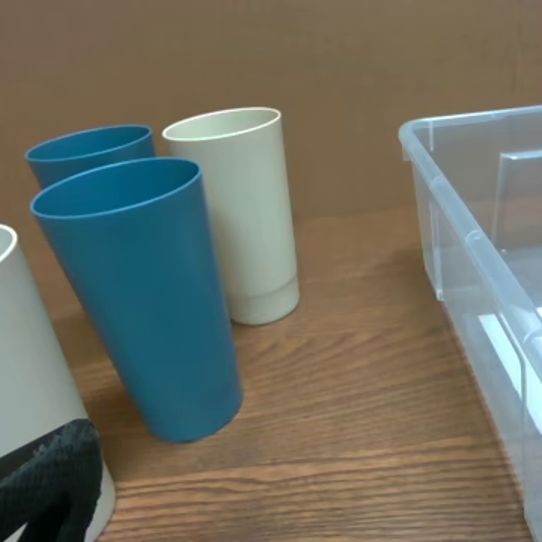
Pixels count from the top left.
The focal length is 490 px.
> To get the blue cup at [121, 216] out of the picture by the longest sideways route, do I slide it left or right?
right
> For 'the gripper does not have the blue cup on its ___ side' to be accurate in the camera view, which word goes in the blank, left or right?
right
